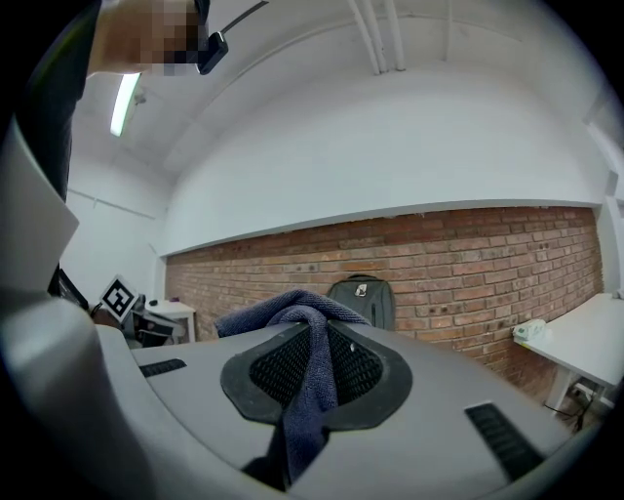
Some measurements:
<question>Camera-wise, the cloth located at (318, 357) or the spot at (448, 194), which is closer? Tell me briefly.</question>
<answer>the cloth located at (318, 357)</answer>
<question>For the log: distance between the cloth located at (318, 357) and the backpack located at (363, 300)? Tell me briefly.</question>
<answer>My estimate is 0.516 meters.</answer>
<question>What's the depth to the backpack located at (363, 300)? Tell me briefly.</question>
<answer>The backpack located at (363, 300) sits about 0.555 meters away.</answer>
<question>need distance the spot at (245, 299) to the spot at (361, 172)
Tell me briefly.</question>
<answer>I get 1.110 meters.</answer>
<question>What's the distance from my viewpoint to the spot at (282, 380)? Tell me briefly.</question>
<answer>Approximately 0.063 meters.</answer>
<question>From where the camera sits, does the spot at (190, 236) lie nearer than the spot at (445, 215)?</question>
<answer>no</answer>
